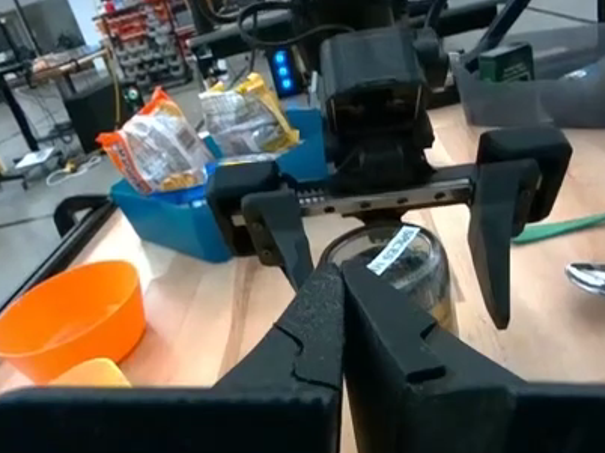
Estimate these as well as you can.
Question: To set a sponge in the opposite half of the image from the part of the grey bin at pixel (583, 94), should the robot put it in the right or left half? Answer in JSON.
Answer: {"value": "left"}

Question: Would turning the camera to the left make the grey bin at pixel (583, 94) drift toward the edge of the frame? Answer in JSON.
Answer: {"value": "yes"}

